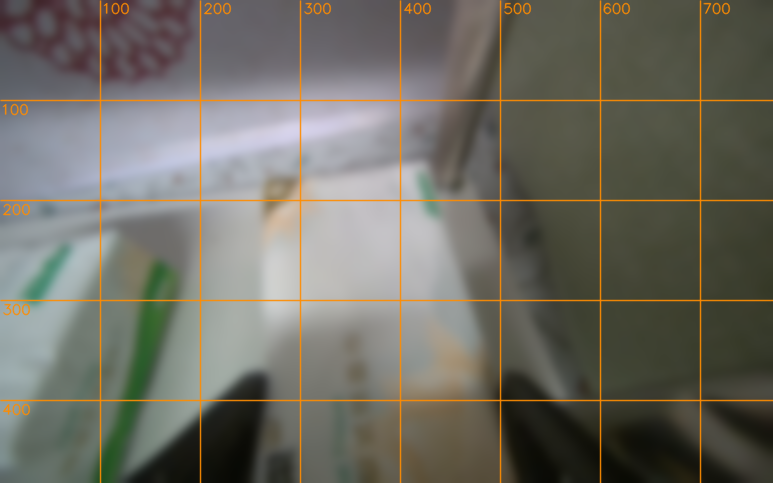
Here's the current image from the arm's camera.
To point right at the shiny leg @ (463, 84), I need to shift 43 millimetres to the right and 92 millimetres up.
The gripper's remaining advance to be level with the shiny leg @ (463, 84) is 105 millimetres.
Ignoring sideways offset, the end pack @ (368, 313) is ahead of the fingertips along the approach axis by 16 millimetres.
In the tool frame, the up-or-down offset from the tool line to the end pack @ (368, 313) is 19 millimetres up.
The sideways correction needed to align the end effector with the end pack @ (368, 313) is 6 millimetres to the left.
